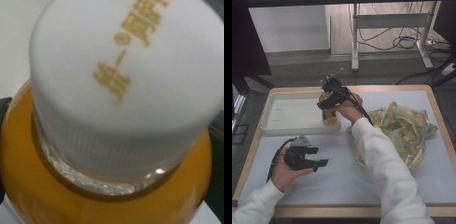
> Find the depth of pixel (x=173, y=173). Report lengths in inches. Format: JSON
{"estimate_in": 2.9}
> What is the Euclidean distance between the orange juice bottle at (x=103, y=195) and the white printed cap at (x=130, y=58) (inches)? Format: JSON
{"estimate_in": 1.4}
> What depth does the camera see the orange juice bottle at (x=103, y=195) at (inches)? Format: JSON
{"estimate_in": 2.6}
> Can you tell me which is farther away, pixel (x=27, y=0) or pixel (x=156, y=21)? Format: JSON
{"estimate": "pixel (x=27, y=0)"}
> How far off is the white printed cap at (x=130, y=58) from whoever took this picture (inches)? Format: JSON
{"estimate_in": 1.9}
